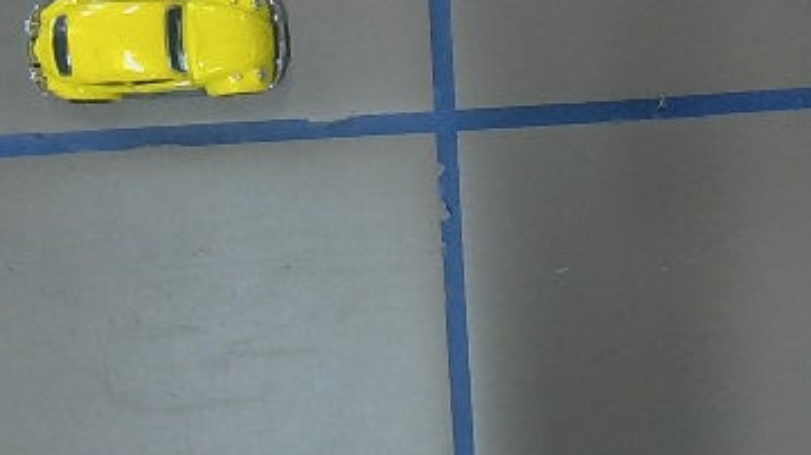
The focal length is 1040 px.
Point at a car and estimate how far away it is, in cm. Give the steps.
Position in the image: (100, 48)
Edge pixels: (31, 51), (287, 38)
Size in pixels = sqrt((287 - 31)**2 + (51 - 38)**2) = 256 px
Actual size ~ 11.1 cm
Depth = focal length * actual size / size in pixels = 1040 * 11.1 / 256 = 45.1 cm
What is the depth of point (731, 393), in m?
0.507
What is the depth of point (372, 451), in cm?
50.7
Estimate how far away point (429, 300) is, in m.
0.499
